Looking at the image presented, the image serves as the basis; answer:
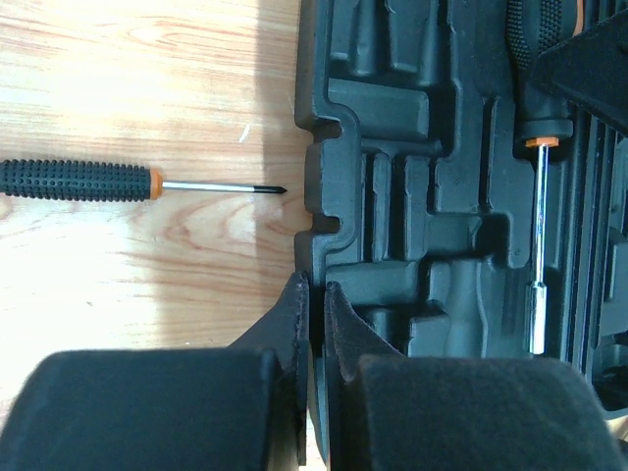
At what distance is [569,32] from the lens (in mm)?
164

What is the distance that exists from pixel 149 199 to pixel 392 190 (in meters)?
0.092

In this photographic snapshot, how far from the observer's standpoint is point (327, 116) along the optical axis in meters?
0.134

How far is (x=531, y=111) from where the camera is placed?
0.172 metres

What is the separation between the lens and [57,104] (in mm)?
127

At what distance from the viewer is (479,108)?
0.164 meters

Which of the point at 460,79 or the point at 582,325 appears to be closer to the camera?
the point at 460,79

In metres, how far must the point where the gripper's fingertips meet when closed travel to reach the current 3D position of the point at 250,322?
0.035

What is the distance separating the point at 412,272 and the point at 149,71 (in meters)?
0.129

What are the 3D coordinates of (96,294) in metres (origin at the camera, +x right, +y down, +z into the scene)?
(-0.081, 0.020, 0.137)

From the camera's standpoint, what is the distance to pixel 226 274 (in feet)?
0.508

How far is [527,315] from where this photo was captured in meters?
0.188

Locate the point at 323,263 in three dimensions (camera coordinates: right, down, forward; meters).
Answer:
(0.001, 0.009, 0.137)

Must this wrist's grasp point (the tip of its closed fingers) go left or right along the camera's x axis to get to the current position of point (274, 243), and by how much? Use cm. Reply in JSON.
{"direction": "left", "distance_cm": 1.8}

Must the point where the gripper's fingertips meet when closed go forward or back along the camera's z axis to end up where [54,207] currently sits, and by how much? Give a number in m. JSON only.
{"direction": "back", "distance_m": 0.019}

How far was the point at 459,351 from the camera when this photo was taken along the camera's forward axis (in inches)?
6.80

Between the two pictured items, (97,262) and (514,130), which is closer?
(97,262)

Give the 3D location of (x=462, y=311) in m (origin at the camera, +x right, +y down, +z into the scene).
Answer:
(0.064, 0.033, 0.172)

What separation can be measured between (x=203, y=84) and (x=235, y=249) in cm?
6.5

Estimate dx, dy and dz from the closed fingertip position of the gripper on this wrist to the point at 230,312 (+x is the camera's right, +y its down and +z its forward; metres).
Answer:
(-0.036, 0.012, 0.008)

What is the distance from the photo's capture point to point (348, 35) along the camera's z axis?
0.140 meters

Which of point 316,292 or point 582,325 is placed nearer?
point 316,292

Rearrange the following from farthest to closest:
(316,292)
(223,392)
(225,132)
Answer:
(225,132) → (316,292) → (223,392)

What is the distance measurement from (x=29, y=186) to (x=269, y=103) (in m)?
0.088

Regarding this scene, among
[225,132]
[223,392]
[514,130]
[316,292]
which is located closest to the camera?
[223,392]

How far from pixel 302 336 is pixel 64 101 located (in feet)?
0.373
